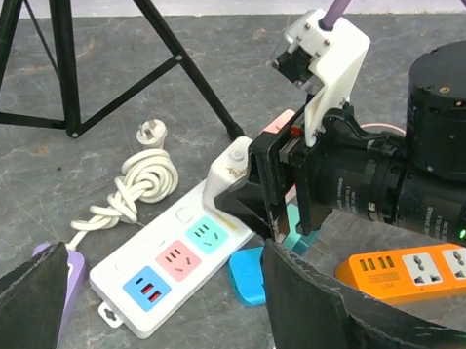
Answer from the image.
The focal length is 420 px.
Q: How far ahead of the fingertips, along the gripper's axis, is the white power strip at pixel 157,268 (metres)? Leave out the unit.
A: 0.125
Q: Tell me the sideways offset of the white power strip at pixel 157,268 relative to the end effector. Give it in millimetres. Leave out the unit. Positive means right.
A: -11
